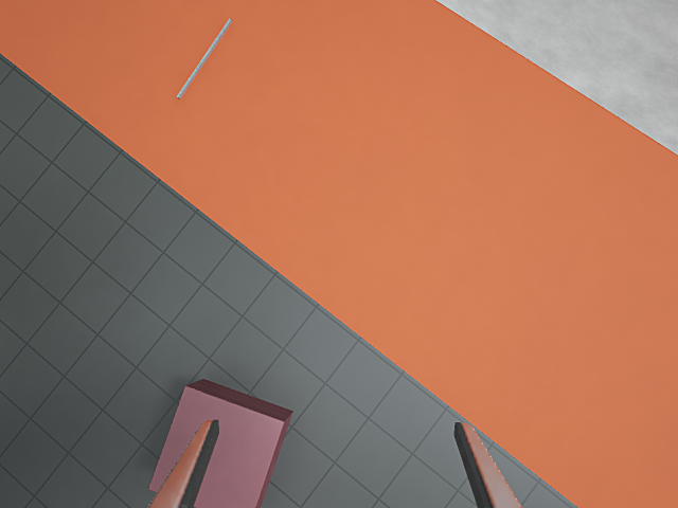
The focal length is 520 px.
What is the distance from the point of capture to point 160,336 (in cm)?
31.9

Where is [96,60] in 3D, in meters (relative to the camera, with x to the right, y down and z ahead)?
(-0.161, -0.128, 0.344)

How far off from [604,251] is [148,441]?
11.66 inches

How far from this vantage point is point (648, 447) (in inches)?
11.59

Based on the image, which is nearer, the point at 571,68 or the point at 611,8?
the point at 611,8

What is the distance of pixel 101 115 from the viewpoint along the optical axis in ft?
1.113

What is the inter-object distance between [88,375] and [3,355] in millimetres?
57

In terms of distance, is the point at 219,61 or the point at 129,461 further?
the point at 219,61

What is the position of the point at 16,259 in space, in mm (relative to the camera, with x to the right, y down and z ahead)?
(-206, 4, 331)

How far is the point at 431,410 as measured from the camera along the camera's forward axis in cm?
30.4

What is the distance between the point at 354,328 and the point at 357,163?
0.103m

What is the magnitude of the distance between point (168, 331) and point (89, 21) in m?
0.216

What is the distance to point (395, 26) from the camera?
33.4cm

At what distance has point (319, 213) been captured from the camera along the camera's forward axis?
0.322 m

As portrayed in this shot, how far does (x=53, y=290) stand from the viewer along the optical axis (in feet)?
1.073

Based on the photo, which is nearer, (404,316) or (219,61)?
(404,316)

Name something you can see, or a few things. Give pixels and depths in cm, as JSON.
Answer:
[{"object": "block", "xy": [234, 448], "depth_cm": 27.7}]

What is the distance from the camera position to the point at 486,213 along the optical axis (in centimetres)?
31.6
